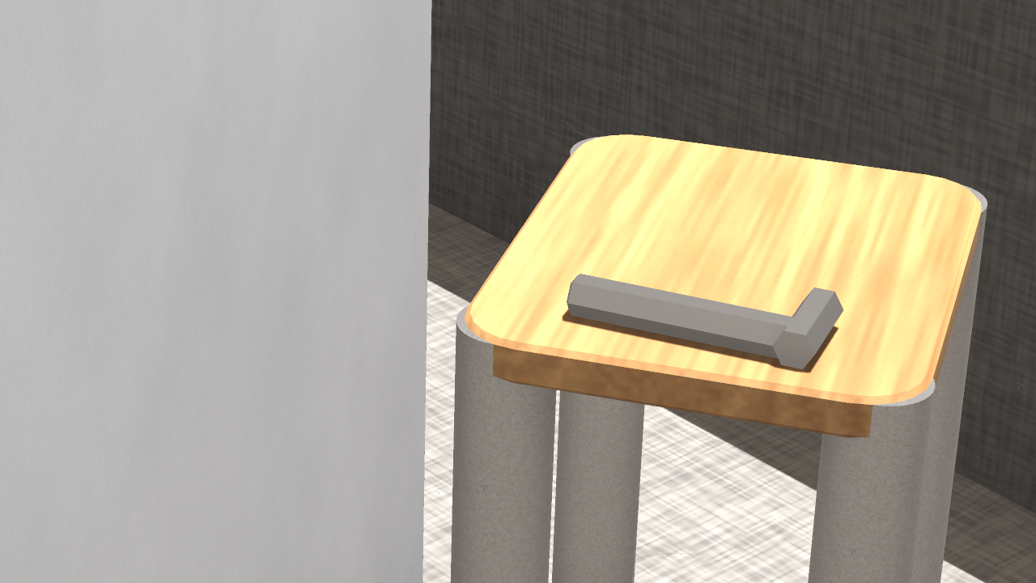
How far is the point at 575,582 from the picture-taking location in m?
0.54

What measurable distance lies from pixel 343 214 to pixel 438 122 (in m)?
0.29

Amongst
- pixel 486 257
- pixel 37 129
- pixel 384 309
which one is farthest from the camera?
pixel 486 257

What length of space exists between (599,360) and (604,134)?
0.29 meters

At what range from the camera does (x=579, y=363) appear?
1.388ft

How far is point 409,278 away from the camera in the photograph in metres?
0.53

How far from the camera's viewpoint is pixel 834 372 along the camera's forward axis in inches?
16.50

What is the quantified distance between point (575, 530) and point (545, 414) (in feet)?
0.33

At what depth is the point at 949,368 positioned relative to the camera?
0.49 metres

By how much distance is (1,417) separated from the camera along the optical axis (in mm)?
327

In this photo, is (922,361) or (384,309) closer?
(922,361)

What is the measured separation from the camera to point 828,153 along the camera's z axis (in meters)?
0.64

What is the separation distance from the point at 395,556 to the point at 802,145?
0.17 metres

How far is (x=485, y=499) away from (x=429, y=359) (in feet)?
0.80

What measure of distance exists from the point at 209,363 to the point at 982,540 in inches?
10.36

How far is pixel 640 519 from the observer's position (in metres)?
0.61

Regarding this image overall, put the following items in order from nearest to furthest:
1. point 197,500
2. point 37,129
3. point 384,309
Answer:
point 37,129
point 197,500
point 384,309

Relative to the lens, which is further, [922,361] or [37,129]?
[922,361]

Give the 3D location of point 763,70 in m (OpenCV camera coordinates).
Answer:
(0.063, -0.057, 0.649)

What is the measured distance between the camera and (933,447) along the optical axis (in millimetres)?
501

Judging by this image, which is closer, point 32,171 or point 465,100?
point 32,171

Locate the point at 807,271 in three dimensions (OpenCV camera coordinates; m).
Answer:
(0.052, -0.004, 0.453)

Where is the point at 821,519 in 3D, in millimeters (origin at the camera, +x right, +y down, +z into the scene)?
(51, 39, 428)
